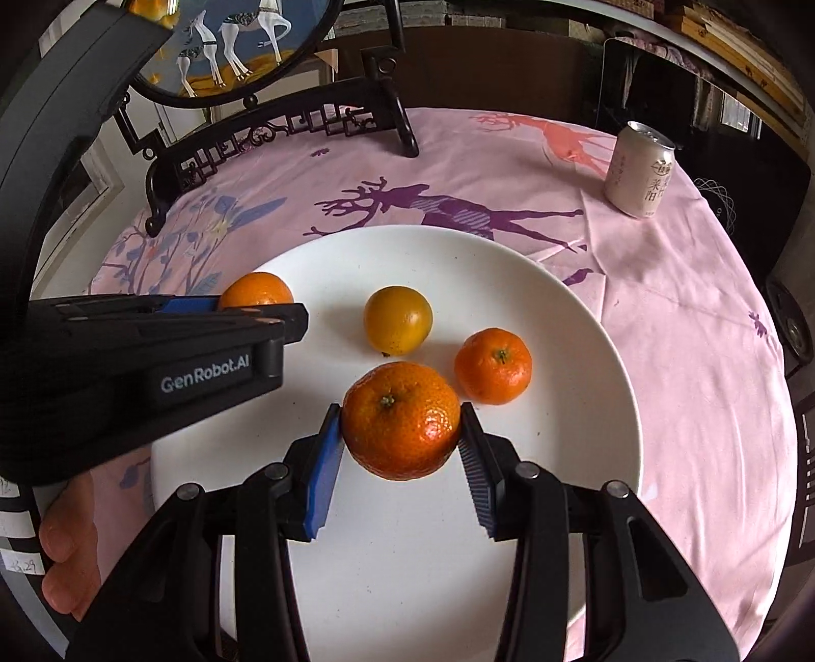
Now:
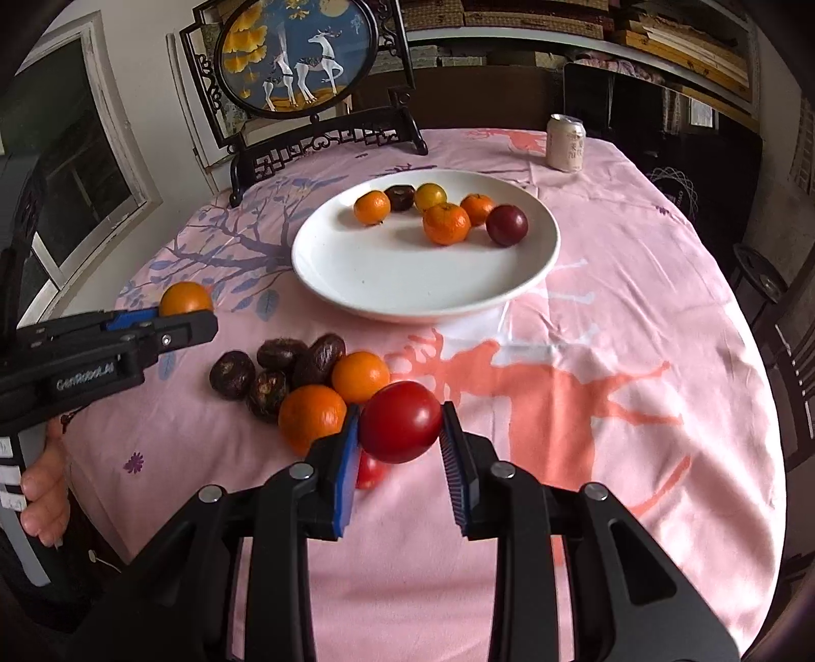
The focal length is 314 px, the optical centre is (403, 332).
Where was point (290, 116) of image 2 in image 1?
[216, 102]
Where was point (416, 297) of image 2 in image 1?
[349, 589]
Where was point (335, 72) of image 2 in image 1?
[279, 30]
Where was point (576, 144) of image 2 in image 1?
[661, 181]
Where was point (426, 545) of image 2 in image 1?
out of view
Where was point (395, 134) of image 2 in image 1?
[372, 118]
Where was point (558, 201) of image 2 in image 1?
[633, 313]
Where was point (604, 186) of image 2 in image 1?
[690, 262]
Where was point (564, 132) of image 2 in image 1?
[647, 158]
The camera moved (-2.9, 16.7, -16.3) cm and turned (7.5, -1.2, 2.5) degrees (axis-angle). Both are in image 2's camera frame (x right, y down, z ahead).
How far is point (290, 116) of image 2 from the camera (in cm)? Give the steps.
In image 1: (216, 102)
Lens distortion: too large to triangulate
Depth by eye ≈ 46.7 cm
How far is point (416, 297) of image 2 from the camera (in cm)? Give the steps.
In image 1: (349, 589)
Lens distortion: too large to triangulate
Depth by eye ≈ 25.8 cm
